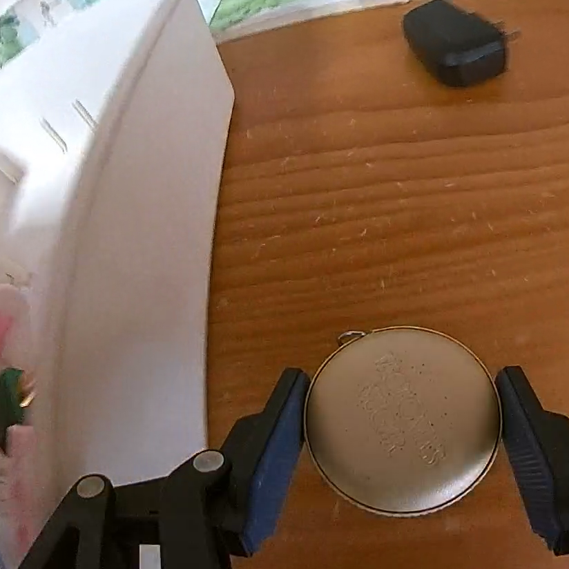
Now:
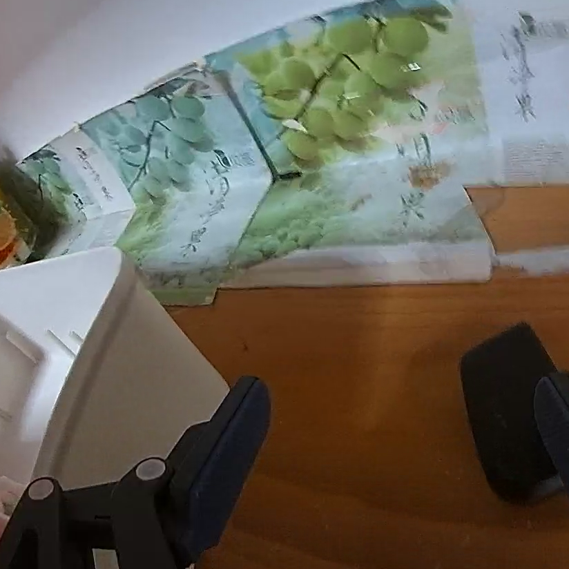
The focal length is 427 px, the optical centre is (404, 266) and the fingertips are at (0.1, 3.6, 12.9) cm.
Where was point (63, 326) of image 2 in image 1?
[68, 102]
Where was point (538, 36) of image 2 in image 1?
out of view
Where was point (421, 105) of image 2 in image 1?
out of view
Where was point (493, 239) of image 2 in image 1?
out of view
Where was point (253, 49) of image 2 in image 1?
out of view
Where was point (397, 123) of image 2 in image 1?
out of view
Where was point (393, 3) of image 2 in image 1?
out of view
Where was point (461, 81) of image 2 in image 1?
out of view
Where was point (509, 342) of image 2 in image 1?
[430, 7]
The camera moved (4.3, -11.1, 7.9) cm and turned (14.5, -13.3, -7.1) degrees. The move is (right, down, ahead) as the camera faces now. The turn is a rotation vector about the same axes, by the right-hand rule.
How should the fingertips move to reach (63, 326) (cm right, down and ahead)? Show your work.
In image 1: (68, 102)
Lens distortion: large, but it mostly cancels out here
Corrected for the turn = (68, 102) rotated by (-14.5, 13.3, 7.1) degrees = (233, 203)
Parallax in x = 233 − 63 = 170 px
Pixels from centre = 233 − 404 = -171 px
Depth = (focal length × move right − pixels from centre × move ahead) ÷ parallax = (427 × 4.3 − (-171) × 7.9) ÷ 170 = (1836.1 − (-1350.9)) ÷ 170 = 3187 ÷ 170 = 18.7 cm
Right of the camera ≈ -19.7 cm
Down from the camera ≈ 3.5 cm
Offset = (right, down, depth) − fingertips = (-19.7, 3.5, 18.7) − (0.1, 3.6, 12.9) = (-19.8, -0.1, 5.8) cm
Between the fingers? no
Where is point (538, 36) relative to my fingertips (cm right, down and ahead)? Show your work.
In image 1: out of view, so can't triangulate
Estimated depth ≈ 19.5 cm
Right of the camera ≈ 7.1 cm
Down from the camera ≈ -12.2 cm
Offset = (right, down, depth) − fingertips = (7.1, -12.2, 19.5) − (0.1, 3.6, 12.9) = (7.0, -15.8, 6.6) cm
Between the fingers? no
